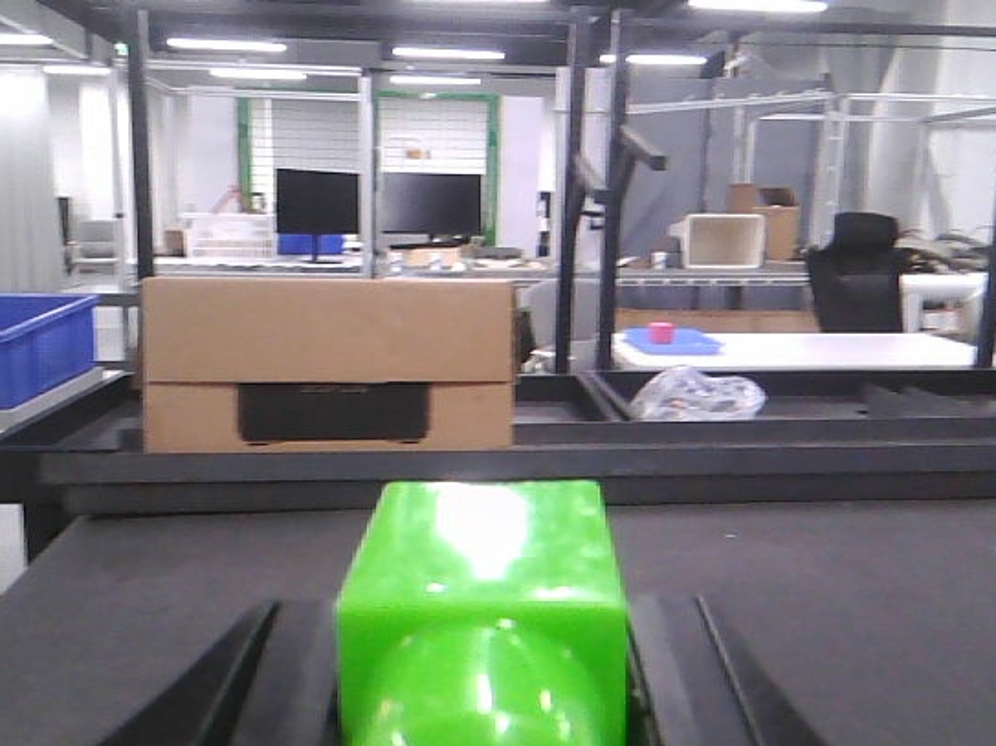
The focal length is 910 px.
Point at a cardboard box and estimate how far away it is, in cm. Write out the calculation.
Pixel: (261, 365)
Edges: (145, 364), (514, 364)
Size in pixels = 514 - 145 = 369 px
True size ≈ 42.8 cm
Distance = focal length × true size / size in pixels = 910 × 42.8 / 369 = 105.6 cm
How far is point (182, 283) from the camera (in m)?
1.040
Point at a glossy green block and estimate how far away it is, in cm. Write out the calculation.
Pixel: (481, 609)
Edges: (340, 680), (626, 680)
Size in pixels = 626 - 340 = 286 px
True size ≈ 3.0 cm
Distance = focal length × true size / size in pixels = 910 × 3.0 / 286 = 9.5 cm
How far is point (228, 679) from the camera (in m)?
0.094
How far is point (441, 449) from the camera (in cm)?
111.1
